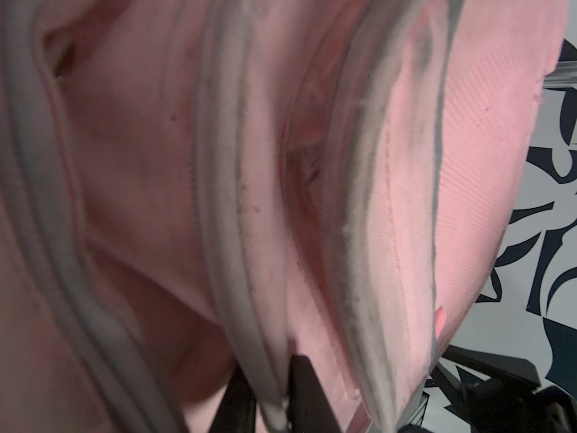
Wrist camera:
> So how far away from us is the spot at pixel column 550, row 112 in this picture? (in cm)
Roughly 68.3 centimetres from the viewpoint.
> camera to the spot at pixel column 534, row 386 distance pls
(in cm)
Close to 22.4 centimetres.
> Find the distance between the spot at pixel column 273, row 343 and the camera. (in cm)
Maybe 8.7 centimetres.
> Depth estimate for the spot at pixel column 525, row 229, please. (in cm)
The camera is 68.3 centimetres from the spot at pixel column 525, row 229.
